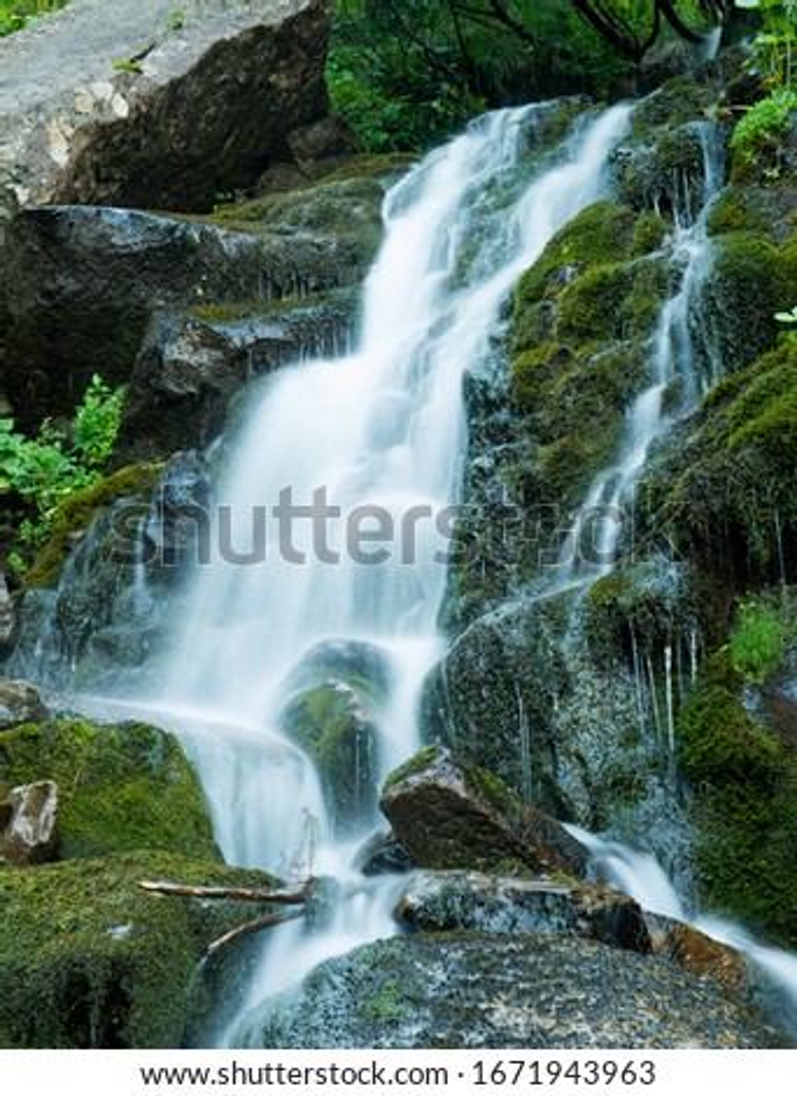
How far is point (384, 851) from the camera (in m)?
4.980
